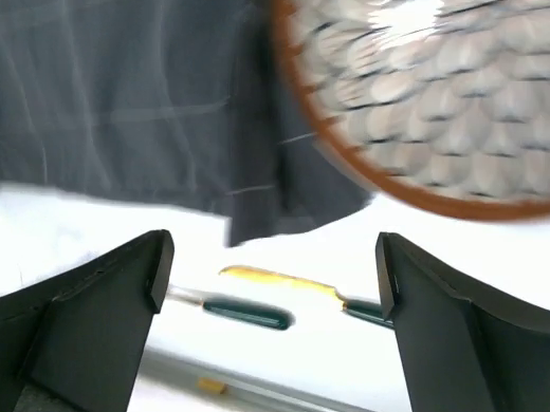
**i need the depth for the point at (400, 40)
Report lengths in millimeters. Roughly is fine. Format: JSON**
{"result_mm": 211}

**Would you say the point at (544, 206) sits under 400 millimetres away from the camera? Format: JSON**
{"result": true}

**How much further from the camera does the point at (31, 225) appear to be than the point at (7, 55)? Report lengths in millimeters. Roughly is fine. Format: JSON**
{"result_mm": 117}

